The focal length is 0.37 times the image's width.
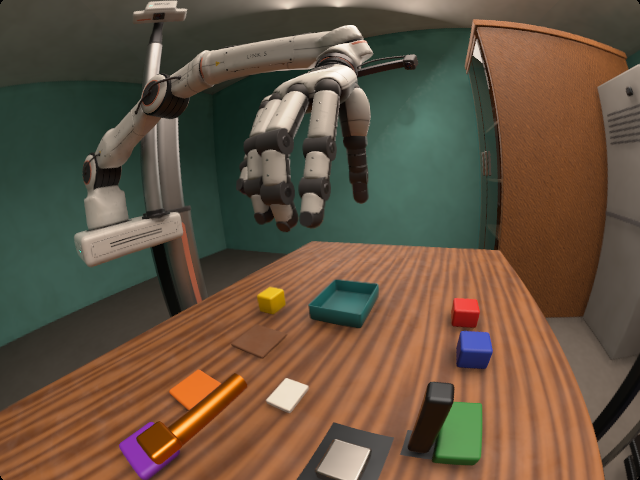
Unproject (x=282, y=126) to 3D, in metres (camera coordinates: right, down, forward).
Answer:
(-0.030, -0.091, 0.176)

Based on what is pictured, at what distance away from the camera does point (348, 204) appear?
2.942 metres

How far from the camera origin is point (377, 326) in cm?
49.5

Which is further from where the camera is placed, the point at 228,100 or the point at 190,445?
the point at 228,100

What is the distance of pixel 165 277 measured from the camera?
2.468ft

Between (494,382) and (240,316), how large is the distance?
22.83 inches

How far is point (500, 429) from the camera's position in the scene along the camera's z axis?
185 millimetres

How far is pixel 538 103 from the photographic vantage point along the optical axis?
3.064ft

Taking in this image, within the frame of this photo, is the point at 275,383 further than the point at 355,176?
Yes

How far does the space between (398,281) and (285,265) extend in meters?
0.445

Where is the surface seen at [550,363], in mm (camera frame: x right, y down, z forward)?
(424, 227, 250)

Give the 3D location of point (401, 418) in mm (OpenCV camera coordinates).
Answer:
(115, 251, 258)

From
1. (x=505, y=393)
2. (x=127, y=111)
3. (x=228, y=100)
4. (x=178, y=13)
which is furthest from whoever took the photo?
(x=228, y=100)

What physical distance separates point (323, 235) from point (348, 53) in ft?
9.655

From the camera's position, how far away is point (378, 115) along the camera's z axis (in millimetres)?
2474

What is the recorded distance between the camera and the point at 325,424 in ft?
0.872

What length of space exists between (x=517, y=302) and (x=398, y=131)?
2.435 meters

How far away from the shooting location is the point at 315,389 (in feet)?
1.101

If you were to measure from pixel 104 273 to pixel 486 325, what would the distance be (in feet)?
11.878

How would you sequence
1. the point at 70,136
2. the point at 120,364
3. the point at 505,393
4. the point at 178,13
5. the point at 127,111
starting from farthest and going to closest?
1. the point at 127,111
2. the point at 70,136
3. the point at 178,13
4. the point at 120,364
5. the point at 505,393

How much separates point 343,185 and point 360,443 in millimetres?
2848

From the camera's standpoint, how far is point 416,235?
2.649 meters

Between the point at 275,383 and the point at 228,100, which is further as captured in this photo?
the point at 228,100
